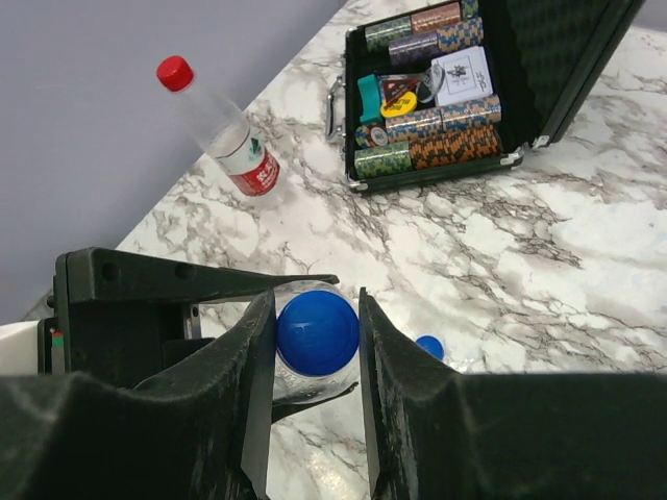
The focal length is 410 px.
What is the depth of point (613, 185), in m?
0.437
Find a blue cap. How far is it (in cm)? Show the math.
Pixel: (318, 323)
Edges: (318, 290), (318, 375)
Size in the image = 375 - 290 = 85 px
True size: about 2.9 cm
Depth = focal length * true size / size in the image = 410 * 2.9 / 85 = 14.0 cm
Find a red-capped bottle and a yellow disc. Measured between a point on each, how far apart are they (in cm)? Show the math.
Red-capped bottle: pixel (219, 125), depth: about 43.1 cm
Yellow disc: pixel (406, 103), depth: about 54.4 cm
Gap in the image plane: about 22.7 cm
Depth gap = 54.4 - 43.1 = 11.3 cm
Straight-line distance = sqrt(gap in the image plane^2 + depth gap^2) = sqrt(22.7^2 + 11.3^2) = 25.4 cm
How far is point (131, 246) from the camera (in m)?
0.628
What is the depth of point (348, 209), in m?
0.529
